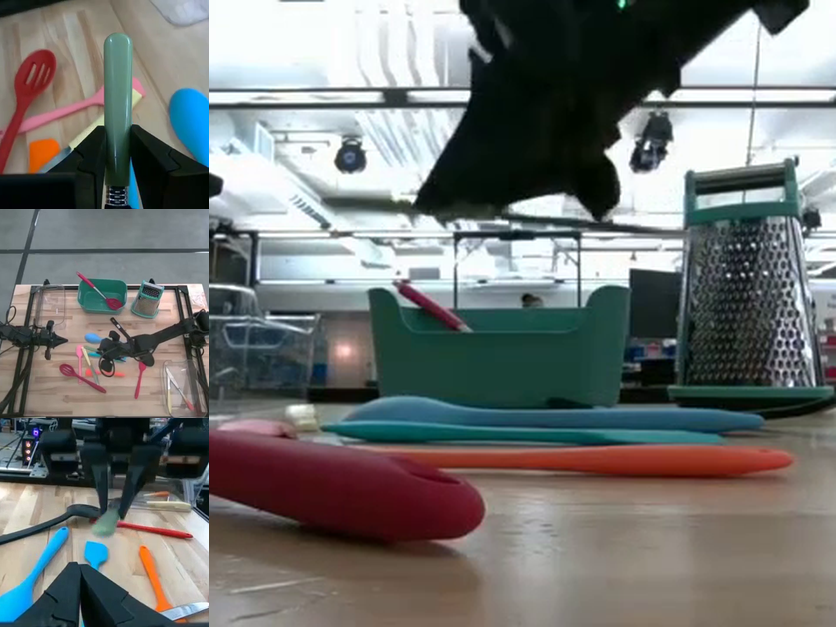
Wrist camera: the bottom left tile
Operator: dist the spot at (172, 512) to the orange spatula at (152, 573)?
Robot: roughly 295 mm
Operator: Nearer to camera: the spot at (193, 449), or the orange spatula at (152, 573)?
Robot: the spot at (193, 449)
Operator: 600 mm: is the spot at (83, 556) farther than that from the camera?
Robot: no
Operator: Distance from camera to the spot at (90, 569): does it exceed 200 mm?
Robot: no
Operator: the spot at (67, 530) further from lens than the spot at (102, 592)
Robot: yes
Operator: Camera distance of the spot at (172, 512)?
Robot: roughly 637 mm
Operator: Length of the straight line joining the spot at (100, 488) and the spot at (102, 592)?
Robot: roughly 190 mm
Operator: distance from camera to the spot at (100, 488)?
Robot: roughly 257 mm
